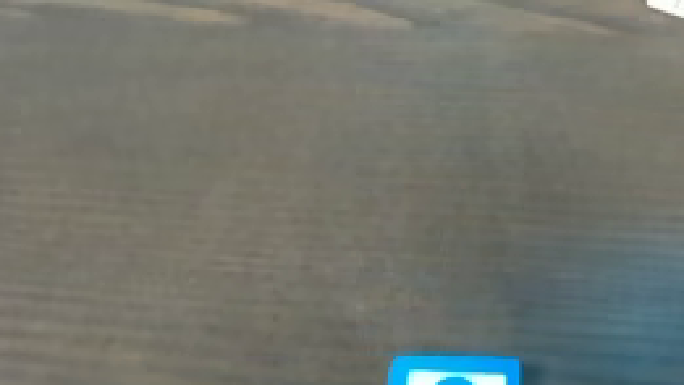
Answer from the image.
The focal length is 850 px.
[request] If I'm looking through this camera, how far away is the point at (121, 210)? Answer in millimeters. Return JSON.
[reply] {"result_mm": 277}
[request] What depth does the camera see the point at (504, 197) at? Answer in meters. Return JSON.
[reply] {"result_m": 0.259}
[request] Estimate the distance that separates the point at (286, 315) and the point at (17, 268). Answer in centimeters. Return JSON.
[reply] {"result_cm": 8.1}
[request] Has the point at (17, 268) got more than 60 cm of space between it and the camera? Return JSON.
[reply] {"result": false}
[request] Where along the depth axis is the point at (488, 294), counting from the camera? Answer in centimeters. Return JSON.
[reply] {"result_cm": 24.0}
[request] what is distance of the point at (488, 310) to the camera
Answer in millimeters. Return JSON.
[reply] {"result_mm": 237}
